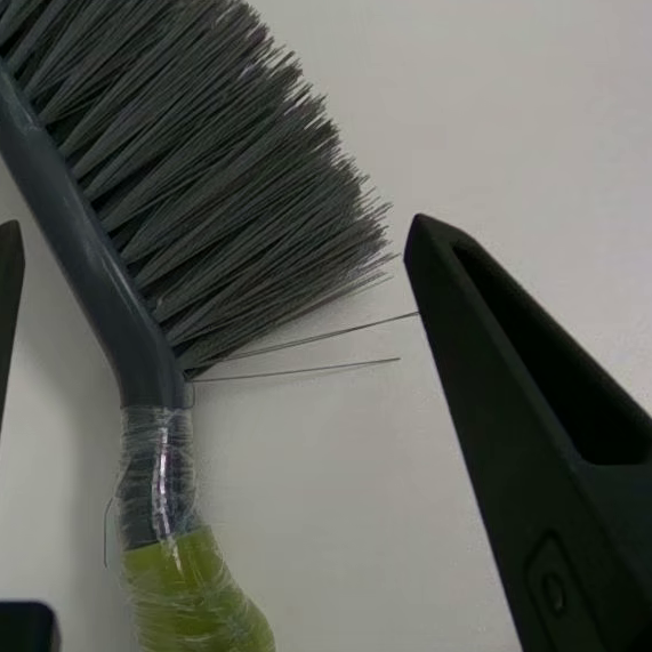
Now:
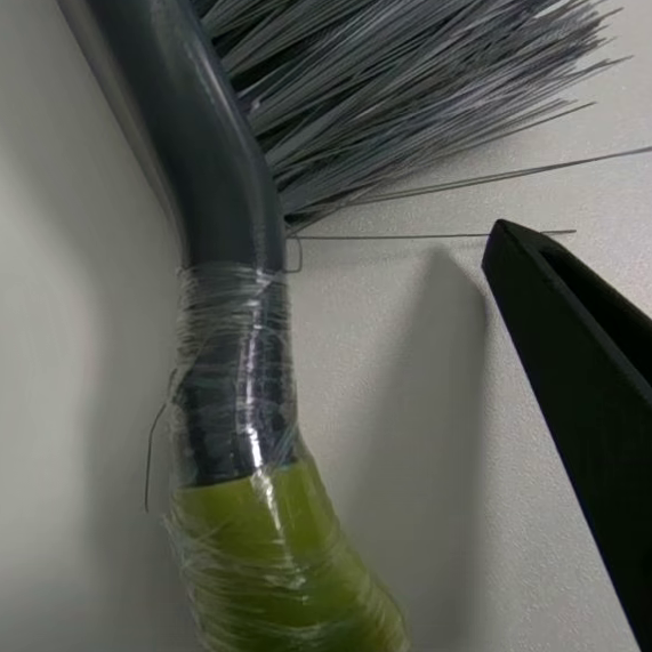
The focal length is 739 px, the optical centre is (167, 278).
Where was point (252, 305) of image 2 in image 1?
[162, 431]
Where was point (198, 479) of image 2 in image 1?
[131, 544]
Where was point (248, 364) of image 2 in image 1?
[160, 470]
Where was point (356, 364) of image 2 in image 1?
[250, 465]
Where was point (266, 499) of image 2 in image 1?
[173, 554]
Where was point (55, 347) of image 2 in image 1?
[48, 462]
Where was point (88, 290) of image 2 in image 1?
[69, 421]
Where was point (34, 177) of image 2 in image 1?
[31, 344]
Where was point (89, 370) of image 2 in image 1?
[71, 477]
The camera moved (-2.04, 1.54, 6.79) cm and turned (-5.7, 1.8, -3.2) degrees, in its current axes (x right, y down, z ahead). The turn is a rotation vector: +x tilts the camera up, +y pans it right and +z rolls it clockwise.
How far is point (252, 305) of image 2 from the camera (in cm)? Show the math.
Same point in image 1: (162, 431)
Lens distortion: small
Without the rotation = (162, 431) rotated by (5.7, -1.8, 3.2) degrees = (133, 355)
Disparity in x = 133 - 252 = -119 px
Pixels from centre = 133 - 167 = -34 px
Depth = (focal length * move right - pixels from centre * move ahead) / disparity = (739 * (-2.04) - (-34) * 6.79) / (-119) = (-1507.56 - (-230.86)) / (-119) = -1276.7 / (-119) = 10.7 cm
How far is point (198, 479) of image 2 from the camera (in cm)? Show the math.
Same point in image 1: (131, 544)
Lens distortion: small
Without the rotation = (131, 544) rotated by (5.7, -1.8, 3.2) degrees = (97, 461)
Disparity in x = 97 - 198 = -101 px
Pixels from centre = 97 - 167 = -70 px
Depth = (focal length * move right - pixels from centre * move ahead) / disparity = (739 * (-2.04) - (-70) * 6.79) / (-101) = (-1507.56 - (-475.3)) / (-101) = -1032.26 / (-101) = 10.2 cm
